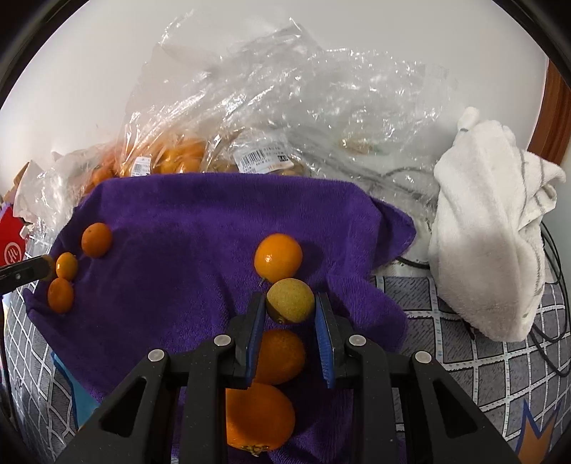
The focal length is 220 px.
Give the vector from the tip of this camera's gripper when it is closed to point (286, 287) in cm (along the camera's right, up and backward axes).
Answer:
(-0.3, 1.3, 1.6)

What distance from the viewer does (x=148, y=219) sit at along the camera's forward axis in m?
0.20

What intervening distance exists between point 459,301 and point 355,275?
78mm

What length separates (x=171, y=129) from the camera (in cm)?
24.2

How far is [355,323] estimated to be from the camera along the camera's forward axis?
9.8cm

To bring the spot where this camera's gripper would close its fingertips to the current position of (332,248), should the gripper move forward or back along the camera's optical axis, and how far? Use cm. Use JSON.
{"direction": "forward", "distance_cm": 3.0}

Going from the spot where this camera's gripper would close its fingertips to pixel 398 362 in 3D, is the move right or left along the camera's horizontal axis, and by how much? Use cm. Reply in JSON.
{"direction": "right", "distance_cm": 3.9}

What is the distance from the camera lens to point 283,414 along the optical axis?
3.06 inches

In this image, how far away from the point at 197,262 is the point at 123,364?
0.11 m

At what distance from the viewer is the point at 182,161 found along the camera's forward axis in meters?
0.23

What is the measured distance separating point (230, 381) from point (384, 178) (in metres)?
0.22

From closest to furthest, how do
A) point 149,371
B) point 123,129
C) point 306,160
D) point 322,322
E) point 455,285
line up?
point 149,371
point 322,322
point 455,285
point 306,160
point 123,129

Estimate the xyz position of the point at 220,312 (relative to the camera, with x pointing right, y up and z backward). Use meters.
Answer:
(-0.047, -0.048, -0.140)

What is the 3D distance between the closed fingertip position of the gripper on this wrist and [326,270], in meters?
0.04

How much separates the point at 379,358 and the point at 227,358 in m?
0.05

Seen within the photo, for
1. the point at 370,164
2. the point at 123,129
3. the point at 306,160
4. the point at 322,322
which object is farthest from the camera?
the point at 123,129

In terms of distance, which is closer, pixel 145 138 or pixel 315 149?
pixel 315 149

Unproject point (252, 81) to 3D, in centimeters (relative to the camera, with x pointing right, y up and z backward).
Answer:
(-4.3, 19.0, -20.6)

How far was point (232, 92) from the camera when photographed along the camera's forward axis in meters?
0.22

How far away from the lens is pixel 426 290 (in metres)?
0.14

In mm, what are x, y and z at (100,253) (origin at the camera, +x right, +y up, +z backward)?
(-199, -12, -168)

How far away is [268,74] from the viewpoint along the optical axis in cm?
19.8

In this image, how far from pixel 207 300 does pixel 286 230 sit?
0.266 ft

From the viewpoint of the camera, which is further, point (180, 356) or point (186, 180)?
point (186, 180)

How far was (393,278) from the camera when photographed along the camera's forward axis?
0.485ft

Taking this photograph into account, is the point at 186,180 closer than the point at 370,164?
Yes

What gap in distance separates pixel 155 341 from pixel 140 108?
0.31m
